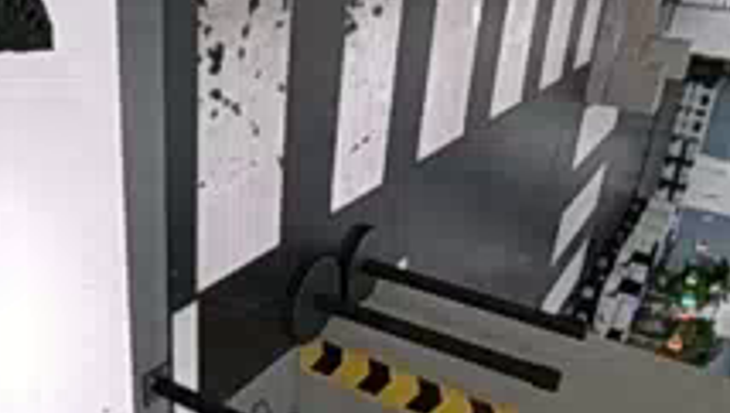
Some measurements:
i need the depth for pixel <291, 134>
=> 223.8 centimeters.
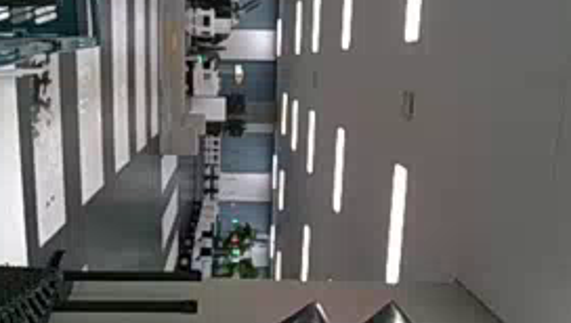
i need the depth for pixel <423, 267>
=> 399.6 centimeters.
